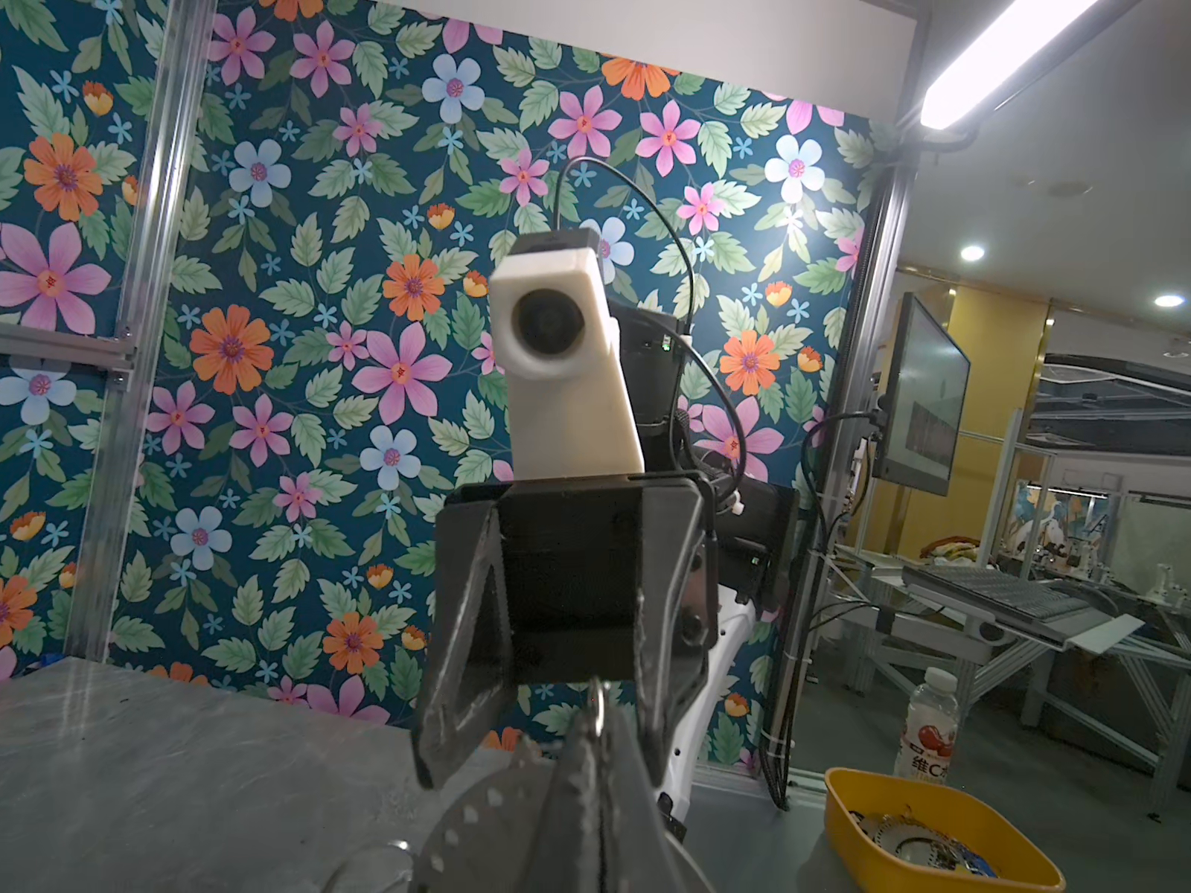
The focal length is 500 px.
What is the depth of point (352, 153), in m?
0.710
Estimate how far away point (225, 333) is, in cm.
72.4
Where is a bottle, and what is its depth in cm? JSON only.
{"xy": [927, 733], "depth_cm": 74.7}
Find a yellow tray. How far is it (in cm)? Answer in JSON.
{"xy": [878, 795], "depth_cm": 68.7}
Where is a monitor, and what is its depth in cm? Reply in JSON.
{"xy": [927, 373], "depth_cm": 64.0}
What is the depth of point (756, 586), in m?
0.498
